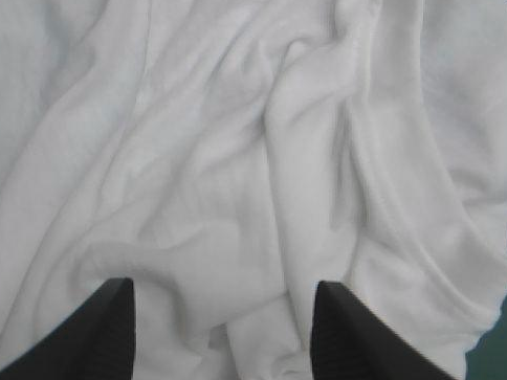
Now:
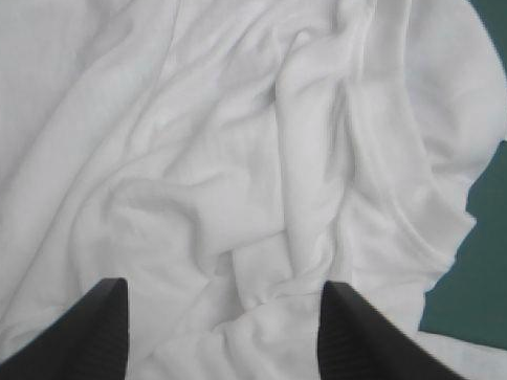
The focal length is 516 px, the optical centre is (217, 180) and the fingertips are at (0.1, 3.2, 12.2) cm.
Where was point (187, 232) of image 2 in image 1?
[168, 305]
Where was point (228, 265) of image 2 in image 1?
[223, 338]
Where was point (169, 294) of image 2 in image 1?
out of view
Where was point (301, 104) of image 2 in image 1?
[296, 135]
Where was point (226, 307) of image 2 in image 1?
out of view
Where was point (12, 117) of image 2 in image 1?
out of view
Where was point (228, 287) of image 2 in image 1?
[226, 364]
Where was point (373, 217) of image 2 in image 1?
[395, 268]
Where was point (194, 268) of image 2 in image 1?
[181, 347]
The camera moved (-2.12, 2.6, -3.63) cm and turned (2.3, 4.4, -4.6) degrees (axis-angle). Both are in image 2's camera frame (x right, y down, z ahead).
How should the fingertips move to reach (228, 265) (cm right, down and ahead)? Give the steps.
In image 1: (223, 338)
Lens distortion: small
With the camera's turn undone = (223, 338) rotated by (-2.3, -4.4, 4.6) degrees = (169, 360)
Shift in y = 360 - 265 = 95 px
Pixels from centre = 360 - 180 = 180 px
Depth = (focal length · move down - pixels from centre · move ahead) / shift = (516 · 2.6 - 180 · (-3.63)) / 95 = (1341.6 - (-653.4)) / 95 = 1995 / 95 = 21.0 cm
Right of the camera = (x - centre x) · depth / focal length = (228 - 217) · 21.0 / 516 = 0.4 cm
Down from the camera = (y - centre y) · depth / focal length = (265 - 180) · 21.0 / 516 = 3.5 cm
Offset = (right, down, depth) - fingertips = (0.4, 3.5, 21.0) - (0.1, 3.2, 12.2) = (0.3, 0.3, 8.8) cm
Would closing now pinch that exact spot? no
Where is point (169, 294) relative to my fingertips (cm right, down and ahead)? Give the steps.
In image 1: out of view, so can't triangulate
Depth by eye ≈ 21.9 cm
Right of the camera = (x - centre x) · depth / focal length = (169 - 217) · 21.9 / 516 = -2.0 cm
Down from the camera = (y - centre y) · depth / focal length = (294 - 180) · 21.9 / 516 = 4.8 cm
Offset = (right, down, depth) - fingertips = (-2.0, 4.8, 21.9) - (0.1, 3.2, 12.2) = (-2.1, 1.6, 9.7) cm
Would closing now pinch that exact spot? no
